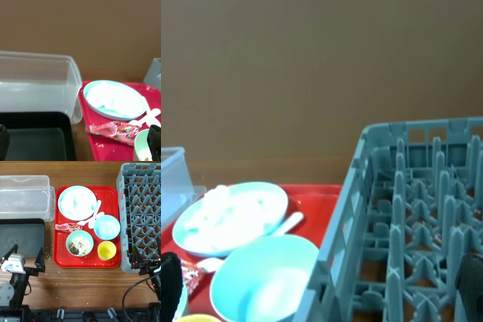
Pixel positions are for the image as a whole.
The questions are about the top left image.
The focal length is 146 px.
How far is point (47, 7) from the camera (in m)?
0.512
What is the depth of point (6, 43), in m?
0.546
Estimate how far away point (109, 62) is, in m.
0.665
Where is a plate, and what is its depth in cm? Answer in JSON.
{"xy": [114, 99], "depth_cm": 44.4}
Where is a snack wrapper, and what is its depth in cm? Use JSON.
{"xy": [116, 131], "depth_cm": 31.9}
